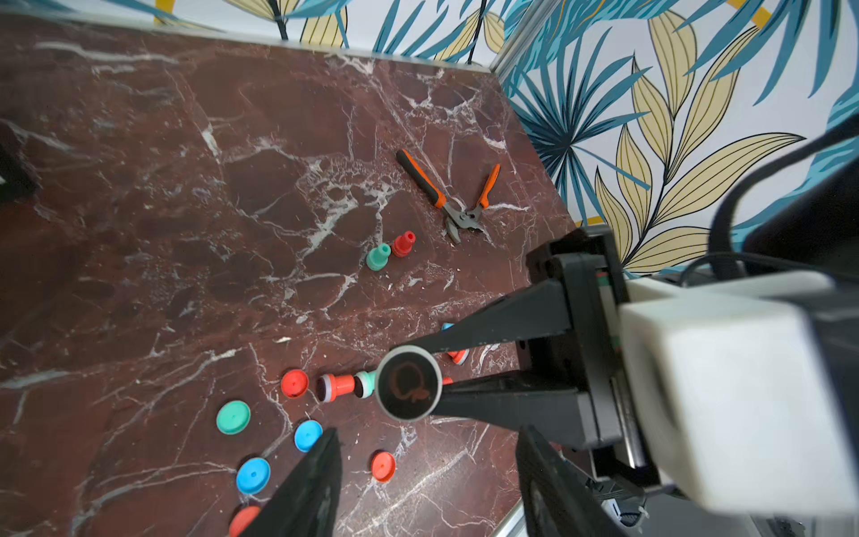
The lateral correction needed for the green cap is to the left.
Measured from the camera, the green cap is 285 mm away.
